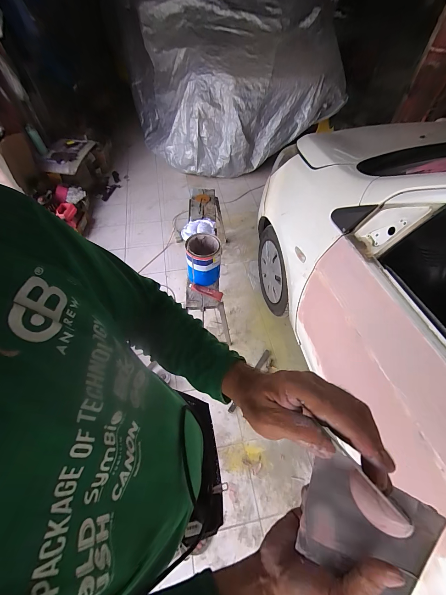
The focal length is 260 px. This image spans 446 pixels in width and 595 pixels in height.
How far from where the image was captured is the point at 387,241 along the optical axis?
0.742 metres

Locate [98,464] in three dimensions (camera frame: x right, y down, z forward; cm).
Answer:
(-10.8, 14.5, 22.5)

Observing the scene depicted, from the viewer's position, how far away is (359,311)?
0.804 metres

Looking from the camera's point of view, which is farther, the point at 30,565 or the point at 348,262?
the point at 348,262

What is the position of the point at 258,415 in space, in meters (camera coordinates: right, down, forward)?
(0.033, 0.111, 0.245)

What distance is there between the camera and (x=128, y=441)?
0.265 metres

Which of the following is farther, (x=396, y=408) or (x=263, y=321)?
(x=263, y=321)

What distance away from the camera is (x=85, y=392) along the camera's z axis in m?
0.222

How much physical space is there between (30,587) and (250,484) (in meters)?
1.310

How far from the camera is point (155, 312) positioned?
14.92 inches

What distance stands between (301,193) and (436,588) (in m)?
1.352

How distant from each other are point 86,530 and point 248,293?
1.763m

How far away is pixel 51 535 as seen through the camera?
183 mm

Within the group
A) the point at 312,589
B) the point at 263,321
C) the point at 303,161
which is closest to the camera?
the point at 312,589

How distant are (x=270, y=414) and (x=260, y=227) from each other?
5.595ft

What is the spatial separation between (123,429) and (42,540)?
92 mm

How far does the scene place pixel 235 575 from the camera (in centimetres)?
28.2

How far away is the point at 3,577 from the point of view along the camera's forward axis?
0.154 metres

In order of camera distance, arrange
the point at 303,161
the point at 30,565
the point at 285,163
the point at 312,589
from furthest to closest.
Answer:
the point at 285,163
the point at 303,161
the point at 312,589
the point at 30,565

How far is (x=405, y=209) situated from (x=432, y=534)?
69.2 centimetres

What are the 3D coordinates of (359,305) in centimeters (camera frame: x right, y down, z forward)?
(42.7, 2.6, 81.3)

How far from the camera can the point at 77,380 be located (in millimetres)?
220

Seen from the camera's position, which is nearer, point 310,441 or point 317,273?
point 310,441
